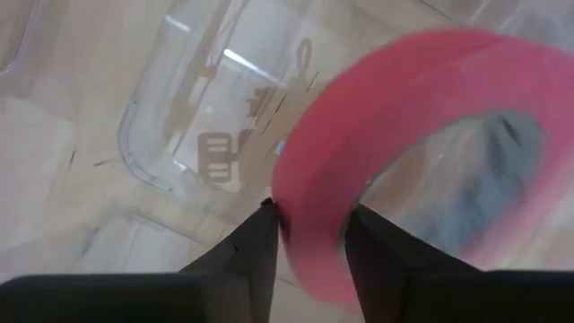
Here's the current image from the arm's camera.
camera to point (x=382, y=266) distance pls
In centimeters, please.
Roughly 7.2 centimeters
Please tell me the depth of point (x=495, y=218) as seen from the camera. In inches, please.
Roughly 4.6 inches
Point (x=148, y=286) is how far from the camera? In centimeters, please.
Roughly 3.3 centimeters
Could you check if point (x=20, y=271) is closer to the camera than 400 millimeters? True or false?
True
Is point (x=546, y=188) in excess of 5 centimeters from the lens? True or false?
True
